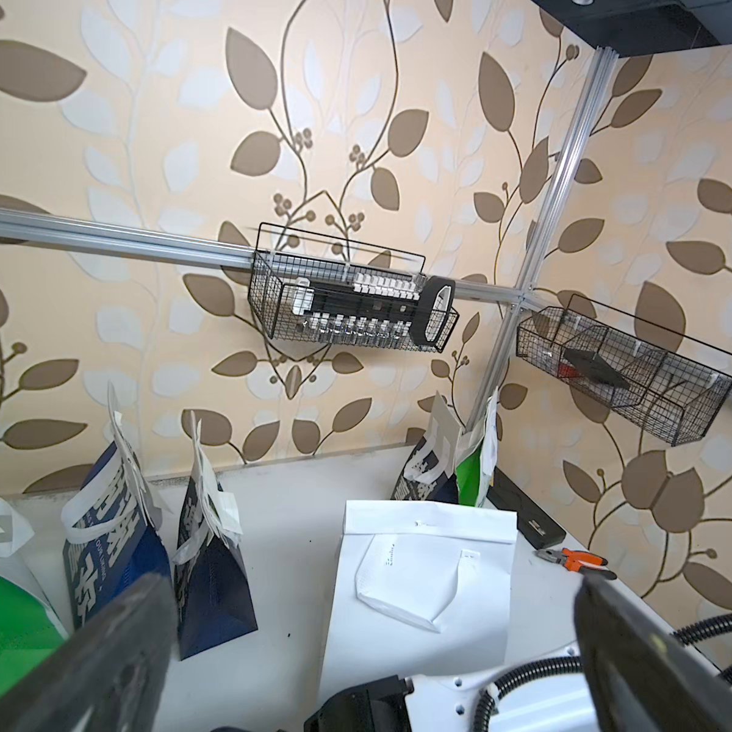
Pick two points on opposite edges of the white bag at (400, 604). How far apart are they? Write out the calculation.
Real span ≈ 22.4 cm
Edge pixels: (333, 599), (509, 614)
Apparent span = √((509 − 333)² + (614 − 599)²) = 177 px
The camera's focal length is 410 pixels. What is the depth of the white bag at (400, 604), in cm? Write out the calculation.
Distance = focal length × real span / apparent span = 410 × 22.4 / 177 = 51.9 cm
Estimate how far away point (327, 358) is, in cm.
89.1
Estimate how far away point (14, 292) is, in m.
0.585
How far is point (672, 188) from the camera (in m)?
0.815
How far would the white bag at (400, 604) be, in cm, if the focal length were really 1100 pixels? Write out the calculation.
Distance = focal length × real span / apparent span = 1100 × 22.4 / 177 = 139.2 cm
